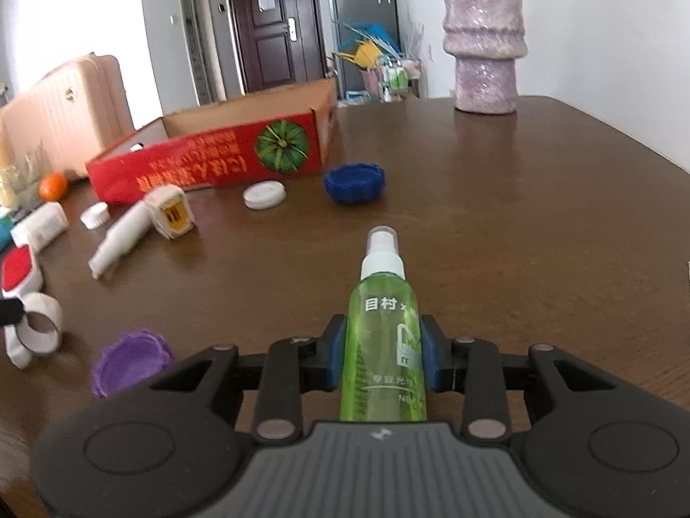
Which way would you flick the green spray bottle located at (382, 379), right or left from the camera's view, to shrink its gap to the small white bottle located at (133, 226)?
Left.
Which is safer from a crop that removes the bottom part of the photo, the green spray bottle located at (382, 379) or the blue cap located at (351, 185)?
The blue cap.
Does `assert z(the small white bottle located at (133, 226)) >= z(the purple cap located at (138, 355))` pass, with z the distance along the camera's optical axis?
Yes.
If you slide a sheet of paper up over the printed photo from its bottom edge, which of the green spray bottle located at (382, 379) or the small white bottle located at (133, 226) gets hidden first?
The green spray bottle.
If both were the same real size, which would look smaller in the photo: the green spray bottle located at (382, 379) or the purple cap located at (138, 355)?
The purple cap.
